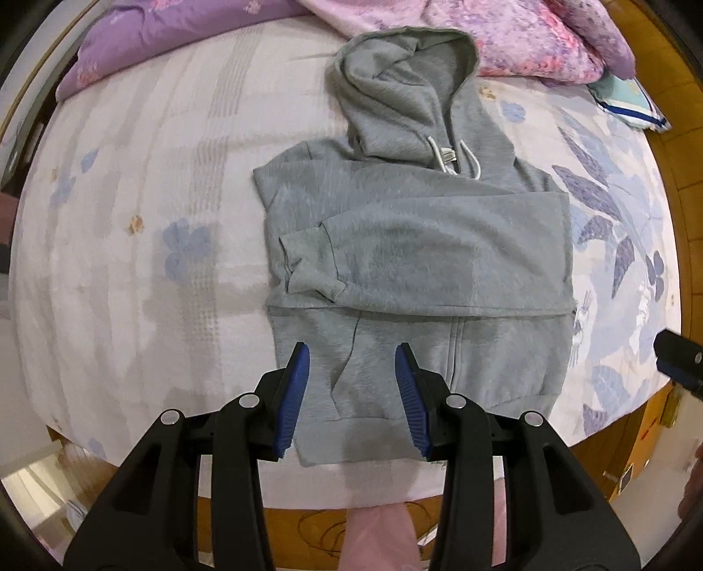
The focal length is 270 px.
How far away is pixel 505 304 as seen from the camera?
32.1cm

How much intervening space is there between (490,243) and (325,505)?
0.45 metres

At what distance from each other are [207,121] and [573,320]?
2.183 feet

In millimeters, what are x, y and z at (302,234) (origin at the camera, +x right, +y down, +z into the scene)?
(-56, -57, 300)

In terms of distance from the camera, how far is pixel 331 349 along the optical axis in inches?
11.77

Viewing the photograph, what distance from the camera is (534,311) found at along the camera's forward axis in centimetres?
32.5

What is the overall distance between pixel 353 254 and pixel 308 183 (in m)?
0.10

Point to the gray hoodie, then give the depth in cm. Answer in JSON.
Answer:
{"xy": [418, 245], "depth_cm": 31.4}

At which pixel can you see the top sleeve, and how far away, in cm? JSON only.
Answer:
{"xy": [439, 268], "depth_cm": 31.5}

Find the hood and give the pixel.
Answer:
(404, 83)

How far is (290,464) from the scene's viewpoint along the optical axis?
0.988 ft

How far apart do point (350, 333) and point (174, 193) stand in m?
0.31

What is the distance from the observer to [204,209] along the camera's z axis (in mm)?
309

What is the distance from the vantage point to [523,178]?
338 millimetres

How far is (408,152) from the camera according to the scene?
298 millimetres

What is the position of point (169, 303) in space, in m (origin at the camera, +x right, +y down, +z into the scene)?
(-0.243, 0.025, 0.300)

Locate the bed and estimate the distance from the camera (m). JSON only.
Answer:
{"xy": [145, 245], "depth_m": 0.300}

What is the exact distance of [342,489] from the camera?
0.30 meters
